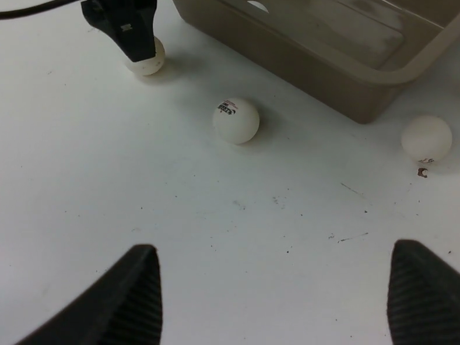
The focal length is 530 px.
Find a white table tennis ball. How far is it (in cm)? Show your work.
Location: (235, 115)
Opposite edges: (218, 107), (254, 134)
Span in the image = sqrt((254 - 218)**2 + (134 - 107)**2) = 45 px
True span ~ 3.8 cm
Distance from the camera = focal length * true span / span in the image = 530 * 3.8 / 45 = 44.8 cm
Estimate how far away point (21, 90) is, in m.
0.500
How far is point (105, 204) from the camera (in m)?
0.425
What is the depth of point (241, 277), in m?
0.388
